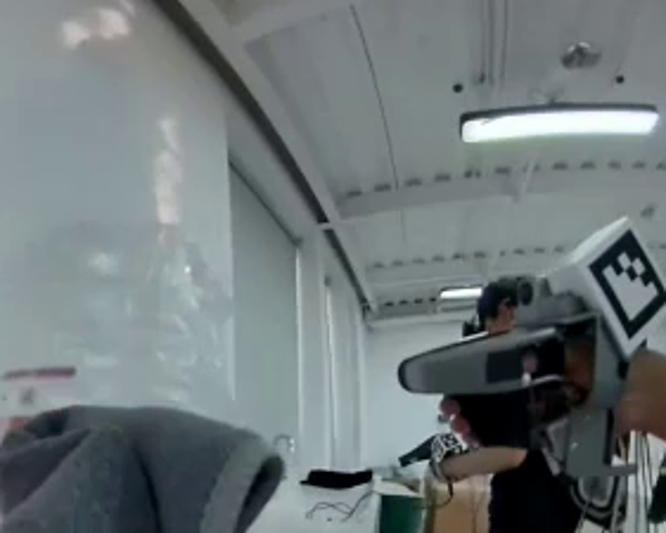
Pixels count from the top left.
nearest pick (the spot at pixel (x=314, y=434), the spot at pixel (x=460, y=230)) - the spot at pixel (x=314, y=434)
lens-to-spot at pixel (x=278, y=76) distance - 1.9 m
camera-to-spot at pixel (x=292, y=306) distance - 2.7 m
